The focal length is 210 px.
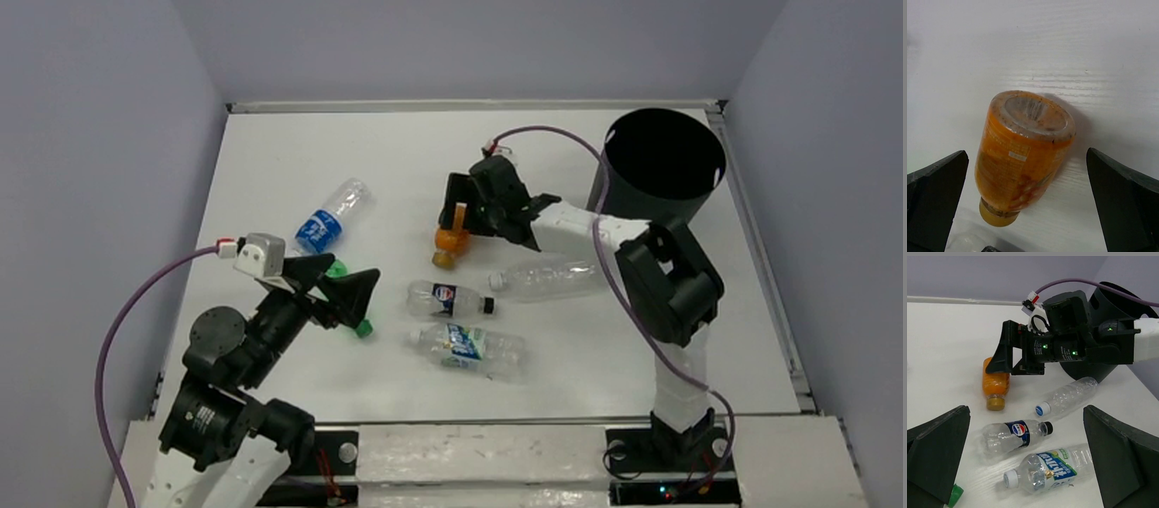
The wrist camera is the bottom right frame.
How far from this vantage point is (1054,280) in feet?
2.769

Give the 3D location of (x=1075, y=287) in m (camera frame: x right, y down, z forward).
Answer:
(0.193, -0.432, 0.936)

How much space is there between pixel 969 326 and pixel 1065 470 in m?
0.485

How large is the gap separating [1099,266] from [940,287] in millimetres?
668

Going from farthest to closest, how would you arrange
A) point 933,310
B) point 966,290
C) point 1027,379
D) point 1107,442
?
point 966,290, point 933,310, point 1027,379, point 1107,442

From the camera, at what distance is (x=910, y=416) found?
39.1 centimetres

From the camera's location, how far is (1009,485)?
13.53 inches

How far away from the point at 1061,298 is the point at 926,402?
33.1 centimetres

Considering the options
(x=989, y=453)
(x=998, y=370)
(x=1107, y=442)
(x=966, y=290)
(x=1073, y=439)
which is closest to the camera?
(x=1107, y=442)

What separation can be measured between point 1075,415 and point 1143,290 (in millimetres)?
591

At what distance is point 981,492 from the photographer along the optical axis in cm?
35.5

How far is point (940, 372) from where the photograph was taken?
0.479m

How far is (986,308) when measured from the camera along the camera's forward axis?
28.12 inches

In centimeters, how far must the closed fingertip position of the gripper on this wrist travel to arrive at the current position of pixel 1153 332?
26.0

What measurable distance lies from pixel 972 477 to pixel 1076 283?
34.69 inches

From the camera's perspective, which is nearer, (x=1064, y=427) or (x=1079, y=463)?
(x=1079, y=463)

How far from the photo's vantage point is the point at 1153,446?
0.231 ft

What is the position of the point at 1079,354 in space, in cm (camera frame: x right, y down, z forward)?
(8.2, -4.7, 36.1)

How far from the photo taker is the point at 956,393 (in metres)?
0.460

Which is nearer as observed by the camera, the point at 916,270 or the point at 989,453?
the point at 989,453

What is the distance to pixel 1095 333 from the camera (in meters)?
0.353

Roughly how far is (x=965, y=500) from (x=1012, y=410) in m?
0.208

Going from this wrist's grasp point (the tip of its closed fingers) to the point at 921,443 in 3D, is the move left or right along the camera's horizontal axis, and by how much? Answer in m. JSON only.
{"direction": "left", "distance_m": 0.043}

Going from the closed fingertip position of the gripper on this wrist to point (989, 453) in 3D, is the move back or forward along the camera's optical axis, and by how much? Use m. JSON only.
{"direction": "forward", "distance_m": 0.235}

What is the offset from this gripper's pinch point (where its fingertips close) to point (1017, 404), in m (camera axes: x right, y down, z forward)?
(-0.033, 0.038, 0.353)

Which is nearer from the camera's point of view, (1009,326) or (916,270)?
(1009,326)

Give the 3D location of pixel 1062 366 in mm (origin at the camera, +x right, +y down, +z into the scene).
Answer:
(95, -49, 658)
